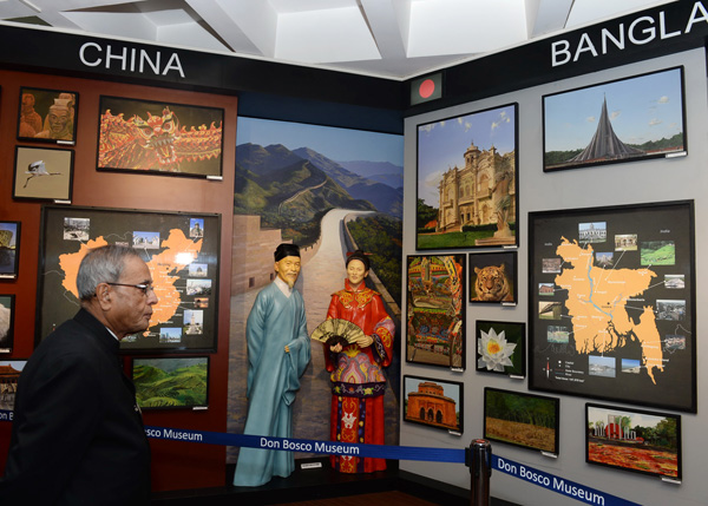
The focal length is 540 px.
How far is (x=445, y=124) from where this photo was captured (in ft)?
17.3

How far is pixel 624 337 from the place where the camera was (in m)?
4.02

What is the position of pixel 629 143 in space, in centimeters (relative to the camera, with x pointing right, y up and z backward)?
(210, 84, -409)

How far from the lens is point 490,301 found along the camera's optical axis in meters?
4.78

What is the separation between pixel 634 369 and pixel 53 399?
3.78 meters

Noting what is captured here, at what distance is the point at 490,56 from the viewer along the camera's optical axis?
15.7ft

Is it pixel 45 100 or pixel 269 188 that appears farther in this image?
pixel 269 188

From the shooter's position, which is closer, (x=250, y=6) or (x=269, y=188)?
(x=250, y=6)

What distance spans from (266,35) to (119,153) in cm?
175

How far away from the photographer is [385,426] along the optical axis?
5977 millimetres

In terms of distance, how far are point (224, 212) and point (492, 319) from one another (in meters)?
2.66

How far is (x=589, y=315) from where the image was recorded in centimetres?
420

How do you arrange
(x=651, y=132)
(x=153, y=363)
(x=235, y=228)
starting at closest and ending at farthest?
(x=651, y=132)
(x=153, y=363)
(x=235, y=228)

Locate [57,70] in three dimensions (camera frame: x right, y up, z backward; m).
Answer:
(-2.54, 1.57, -4.59)

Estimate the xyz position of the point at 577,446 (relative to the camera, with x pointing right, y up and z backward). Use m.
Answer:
(1.76, -1.52, -4.21)

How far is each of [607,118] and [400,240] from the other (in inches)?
104

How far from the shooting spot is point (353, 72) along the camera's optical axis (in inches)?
211

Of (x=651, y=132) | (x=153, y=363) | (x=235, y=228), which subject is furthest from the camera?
(x=235, y=228)

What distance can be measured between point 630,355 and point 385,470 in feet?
8.50

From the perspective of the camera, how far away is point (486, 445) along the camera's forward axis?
9.96 ft

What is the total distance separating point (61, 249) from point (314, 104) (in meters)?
2.69

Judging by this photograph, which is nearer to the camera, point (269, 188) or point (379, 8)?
point (379, 8)

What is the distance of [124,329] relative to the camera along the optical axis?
85.7 inches
